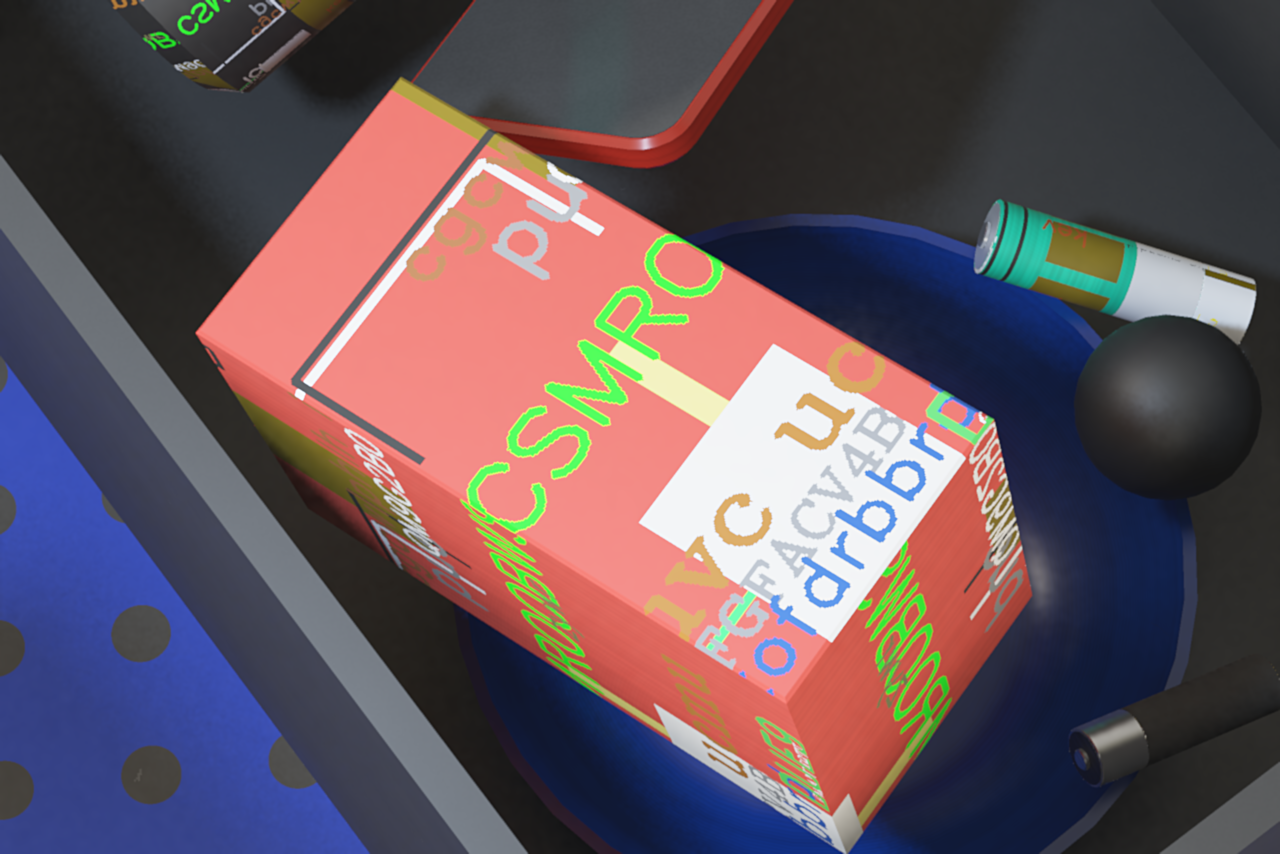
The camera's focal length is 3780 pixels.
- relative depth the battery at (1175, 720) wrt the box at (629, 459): 0.13 m
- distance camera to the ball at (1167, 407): 0.85 m
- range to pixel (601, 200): 0.75 m
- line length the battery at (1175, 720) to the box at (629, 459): 0.19 m
